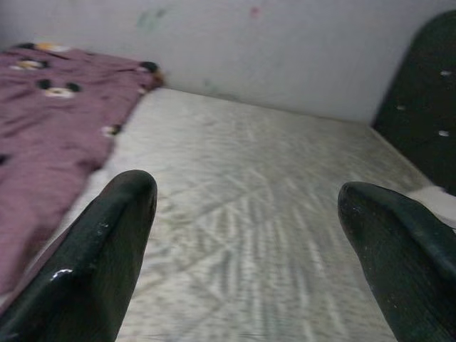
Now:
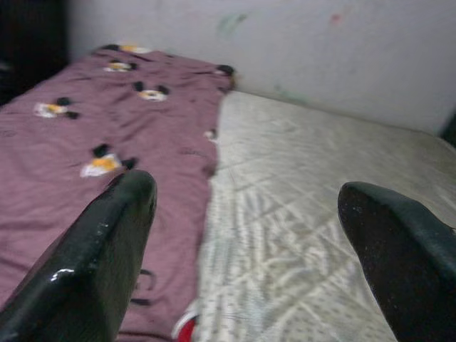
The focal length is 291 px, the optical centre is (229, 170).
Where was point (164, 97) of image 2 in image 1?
[72, 95]
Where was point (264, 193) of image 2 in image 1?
hidden
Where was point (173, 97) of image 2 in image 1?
[83, 94]
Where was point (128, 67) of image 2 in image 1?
[39, 65]
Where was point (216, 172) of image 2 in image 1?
[104, 166]
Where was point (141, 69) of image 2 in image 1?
[54, 67]
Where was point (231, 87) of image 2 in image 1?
[159, 85]
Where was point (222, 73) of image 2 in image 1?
[145, 69]
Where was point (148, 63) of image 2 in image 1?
[63, 61]
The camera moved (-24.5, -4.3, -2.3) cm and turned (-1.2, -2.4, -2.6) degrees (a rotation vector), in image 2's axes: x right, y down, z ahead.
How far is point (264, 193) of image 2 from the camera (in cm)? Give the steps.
Match in image 1: hidden, so can't triangulate
Depth by eye ~ 71.5 cm
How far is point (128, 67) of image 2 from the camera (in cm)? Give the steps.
Match in image 1: (39, 65)
Lens distortion: small
Corrected for the turn = (39, 65) rotated by (1.2, 2.4, 2.6) degrees = (59, 53)
Disparity in x = 59 - 128 = -69 px
Pixels from centre = 59 - 229 = -170 px
Depth = (focal length * move right - pixels from centre * move ahead) / disparity = (291 * (-24.5) - (-170) * (-2.3)) / (-69) = (-7129.5 - 391) / (-69) = -7520.5 / (-69) = 109.0 cm
